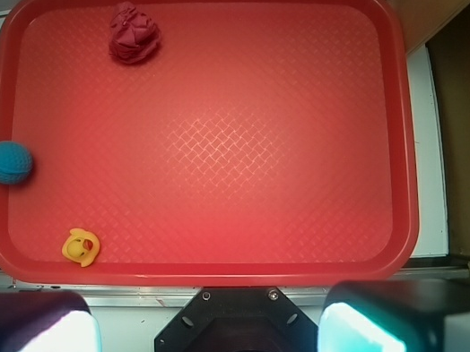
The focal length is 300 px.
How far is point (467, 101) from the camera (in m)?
0.247
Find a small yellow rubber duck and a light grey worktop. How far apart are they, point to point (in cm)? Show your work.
Small yellow rubber duck: pixel (81, 247), depth ≈ 26.3 cm
Light grey worktop: pixel (429, 163), depth ≈ 28.5 cm
Difference across the image ≈ 34.8 cm
Depth difference = 28.5 − 26.3 = 2.2 cm
Total distance = √(difference across the image² + depth difference²) = √(34.8² + 2.2²) = 34.9 cm
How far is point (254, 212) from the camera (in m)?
0.278
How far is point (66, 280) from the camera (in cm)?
26.7
